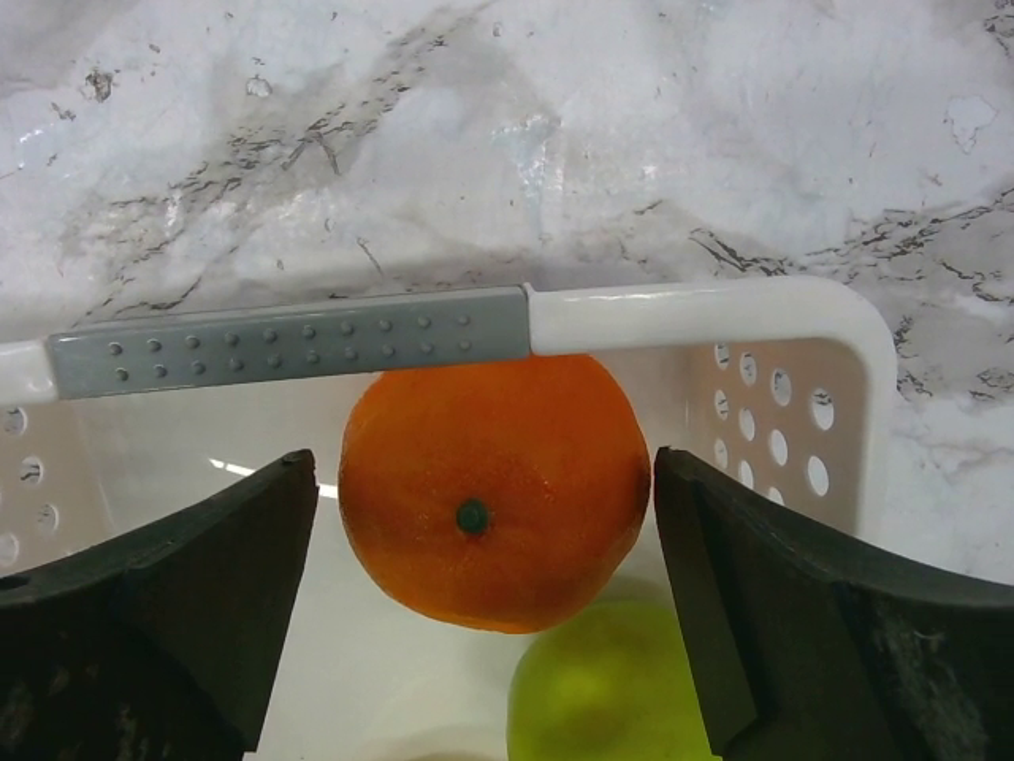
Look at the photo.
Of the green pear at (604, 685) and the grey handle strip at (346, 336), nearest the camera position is the grey handle strip.
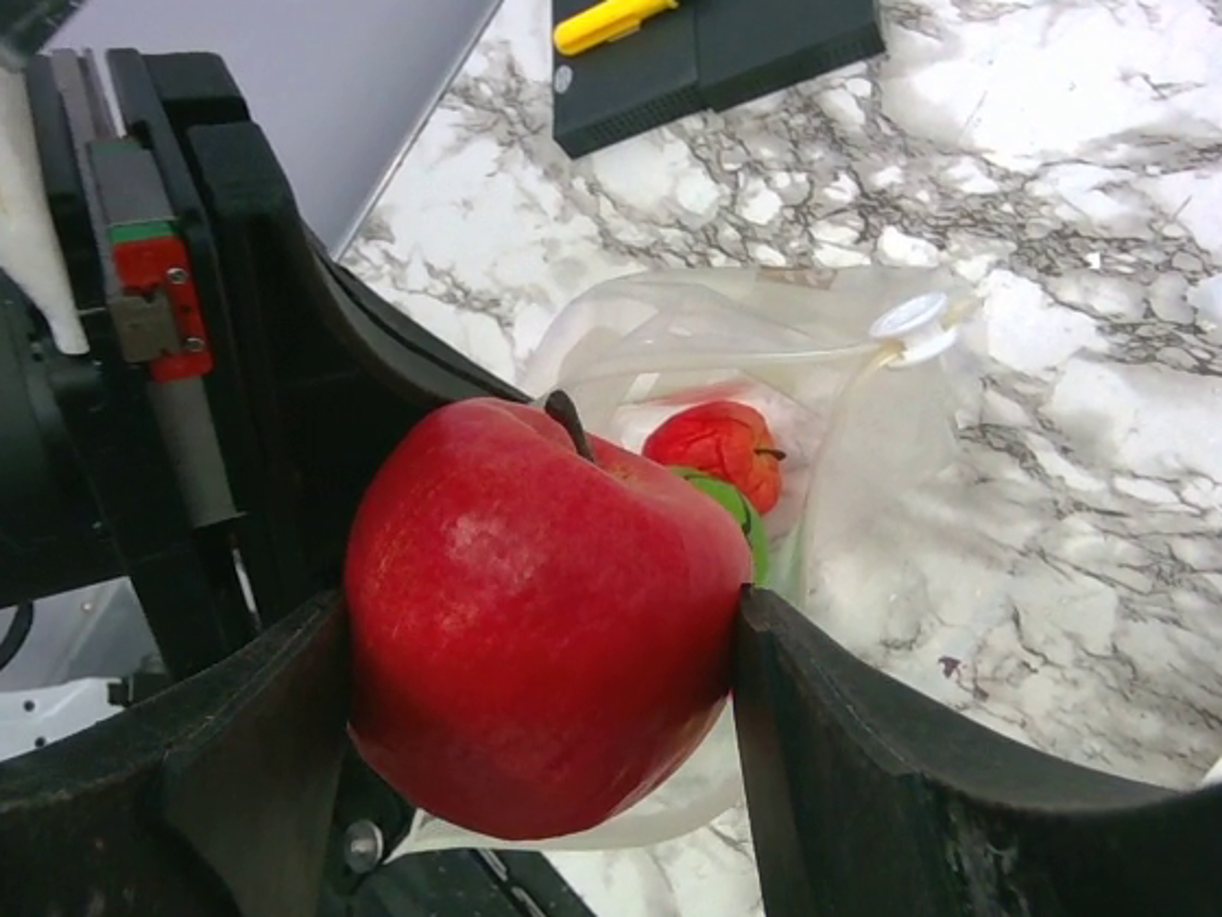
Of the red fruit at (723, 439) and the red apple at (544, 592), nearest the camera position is the red apple.
